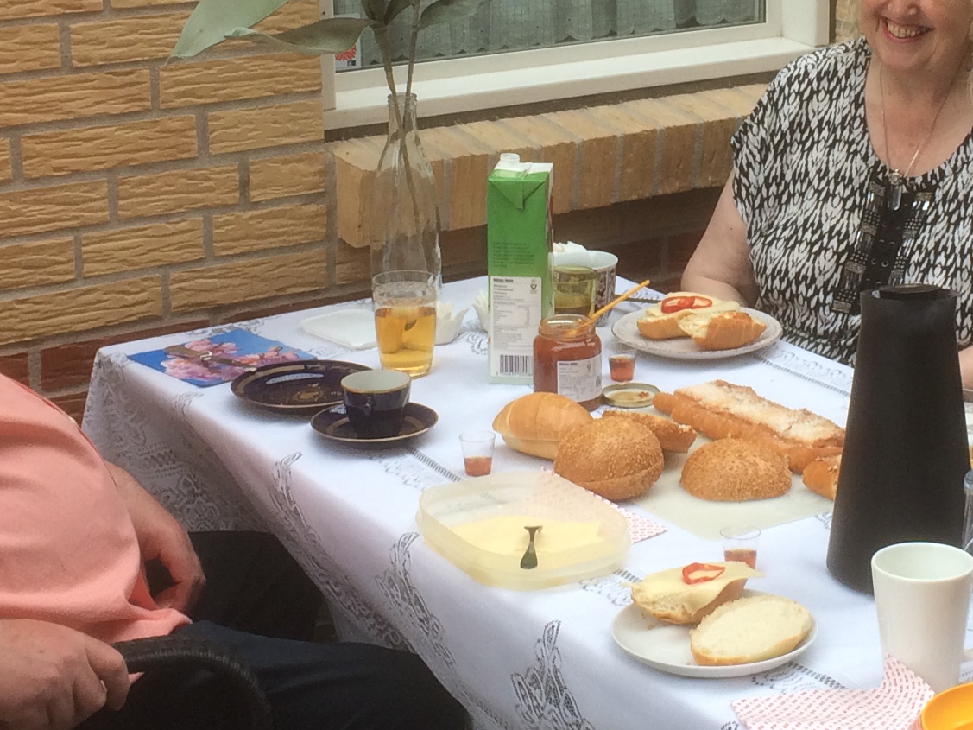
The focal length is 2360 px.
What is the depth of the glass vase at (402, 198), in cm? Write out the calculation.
Opposite edges: (406, 92), (406, 300)
Physical size ≈ 26.5 cm
Apparent size = 300 - 92 = 208 px
Depth = focal length * physical size / apparent size = 2360 * 26.5 / 208 = 300.7 cm
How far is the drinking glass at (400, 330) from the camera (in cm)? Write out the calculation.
Opposite edges: (414, 273), (411, 376)
Physical size ≈ 12.3 cm
Apparent size = sqrt((414 - 411)^2 + (376 - 273)^2) = 103 px
Depth = focal length * physical size / apparent size = 2360 * 12.3 / 103 = 281.8 cm
